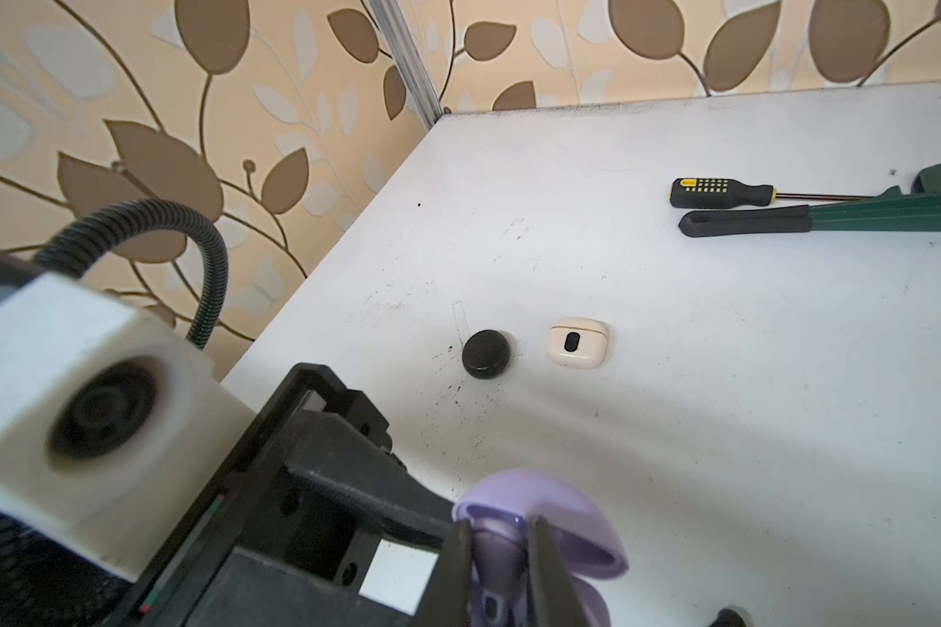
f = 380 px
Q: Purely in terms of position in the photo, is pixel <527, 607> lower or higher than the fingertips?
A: Lower
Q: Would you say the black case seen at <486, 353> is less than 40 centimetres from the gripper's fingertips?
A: Yes
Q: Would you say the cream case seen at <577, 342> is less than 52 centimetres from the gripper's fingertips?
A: Yes
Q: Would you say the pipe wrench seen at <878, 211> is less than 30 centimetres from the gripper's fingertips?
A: No
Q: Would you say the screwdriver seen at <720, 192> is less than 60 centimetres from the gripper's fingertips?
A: Yes
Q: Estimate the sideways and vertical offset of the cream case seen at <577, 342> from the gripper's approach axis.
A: 7.5 centimetres to the right, 7.7 centimetres down
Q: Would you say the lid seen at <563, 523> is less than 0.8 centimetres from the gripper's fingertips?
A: No
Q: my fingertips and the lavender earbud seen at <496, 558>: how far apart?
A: 0.4 centimetres
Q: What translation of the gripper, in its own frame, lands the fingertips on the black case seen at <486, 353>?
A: 0.7 centimetres to the left, 10.1 centimetres down, 25.6 centimetres forward
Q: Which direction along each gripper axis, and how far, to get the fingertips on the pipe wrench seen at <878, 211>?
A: 32.7 centimetres to the right, 2.4 centimetres up, 26.2 centimetres forward
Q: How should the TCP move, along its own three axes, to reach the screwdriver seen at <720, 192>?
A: 22.6 centimetres to the right, 2.9 centimetres up, 32.8 centimetres forward
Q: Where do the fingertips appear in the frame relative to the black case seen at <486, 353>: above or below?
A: Below
